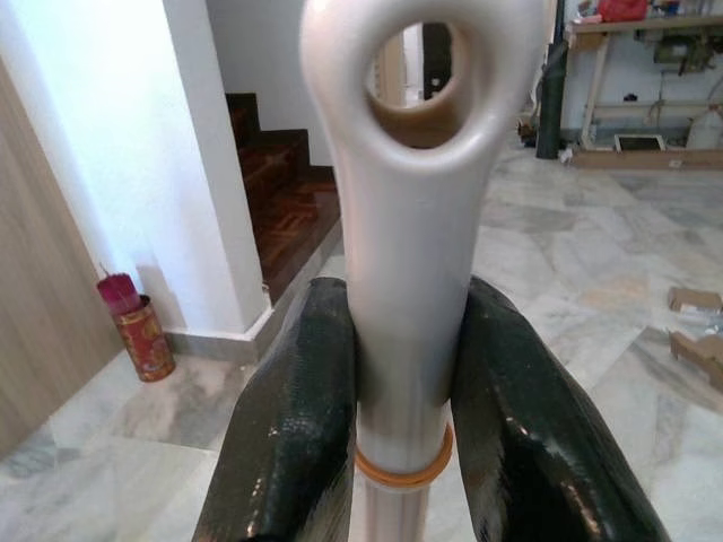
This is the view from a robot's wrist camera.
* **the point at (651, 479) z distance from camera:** 882 mm
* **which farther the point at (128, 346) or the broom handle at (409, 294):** The point at (128, 346)
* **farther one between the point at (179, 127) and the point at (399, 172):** The point at (179, 127)
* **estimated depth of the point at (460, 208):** 62 mm
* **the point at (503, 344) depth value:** 69 mm
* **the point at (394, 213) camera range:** 62 mm
